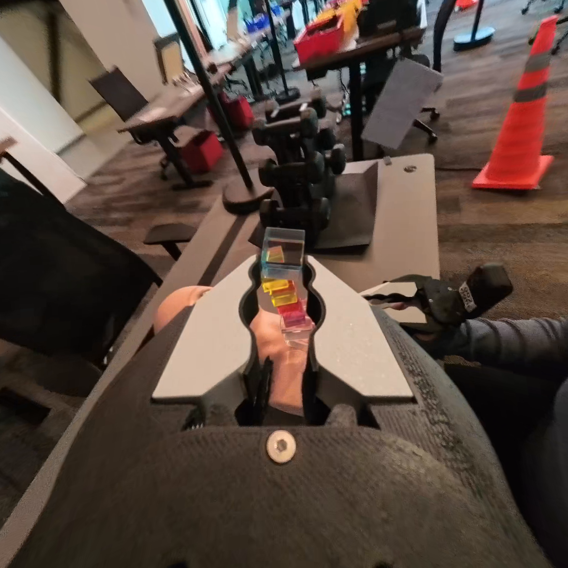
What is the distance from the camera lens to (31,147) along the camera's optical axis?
10.742 feet

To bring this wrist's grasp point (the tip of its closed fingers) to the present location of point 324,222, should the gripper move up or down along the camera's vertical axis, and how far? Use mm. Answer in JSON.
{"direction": "up", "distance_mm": 137}

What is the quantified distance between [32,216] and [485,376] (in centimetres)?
135.7

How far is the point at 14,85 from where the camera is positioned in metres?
4.287

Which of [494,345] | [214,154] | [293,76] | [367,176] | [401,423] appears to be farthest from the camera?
[293,76]

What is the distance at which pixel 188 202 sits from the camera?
2.523 meters

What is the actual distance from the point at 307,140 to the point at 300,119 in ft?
0.172

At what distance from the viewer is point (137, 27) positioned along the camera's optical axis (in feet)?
16.240

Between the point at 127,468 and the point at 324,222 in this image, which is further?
the point at 324,222

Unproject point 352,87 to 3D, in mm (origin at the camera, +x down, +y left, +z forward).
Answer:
(-1287, -448, 1558)

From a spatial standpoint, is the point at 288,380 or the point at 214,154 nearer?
the point at 288,380

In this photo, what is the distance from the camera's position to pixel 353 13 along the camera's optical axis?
1654 mm

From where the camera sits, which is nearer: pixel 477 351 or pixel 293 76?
pixel 477 351

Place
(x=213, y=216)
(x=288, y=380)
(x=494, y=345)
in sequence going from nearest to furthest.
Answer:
(x=288, y=380) < (x=494, y=345) < (x=213, y=216)

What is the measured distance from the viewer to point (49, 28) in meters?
4.677

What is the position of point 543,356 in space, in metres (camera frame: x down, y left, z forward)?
(0.116, -0.412, 0.379)

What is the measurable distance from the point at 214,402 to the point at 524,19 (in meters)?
4.936

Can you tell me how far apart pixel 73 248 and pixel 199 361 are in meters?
1.101

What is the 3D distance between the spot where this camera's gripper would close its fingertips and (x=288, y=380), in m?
0.226

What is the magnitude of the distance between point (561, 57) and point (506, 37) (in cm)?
89.1

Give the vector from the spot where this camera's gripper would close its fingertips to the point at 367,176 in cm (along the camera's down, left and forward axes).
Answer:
(-32.3, -26.2, 59.4)

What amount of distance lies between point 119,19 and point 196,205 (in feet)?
19.122

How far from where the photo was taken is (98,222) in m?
2.871

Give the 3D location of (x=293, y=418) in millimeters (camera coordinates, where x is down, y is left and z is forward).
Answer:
(244, -18, 431)

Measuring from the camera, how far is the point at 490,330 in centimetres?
39.4

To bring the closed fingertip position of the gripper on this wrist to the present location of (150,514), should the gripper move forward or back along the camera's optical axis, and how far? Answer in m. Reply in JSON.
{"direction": "back", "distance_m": 0.111}

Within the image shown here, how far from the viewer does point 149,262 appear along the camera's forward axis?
2097 millimetres
